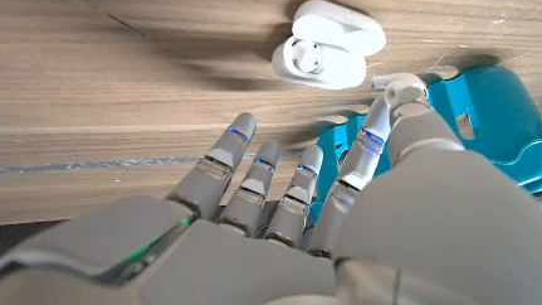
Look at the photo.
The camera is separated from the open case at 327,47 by 167 mm.
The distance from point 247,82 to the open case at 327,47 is 74 mm.
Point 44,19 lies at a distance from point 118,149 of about 159 mm.
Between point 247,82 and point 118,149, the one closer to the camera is point 247,82.
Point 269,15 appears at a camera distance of 167 mm.
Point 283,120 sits 279 mm from the camera.
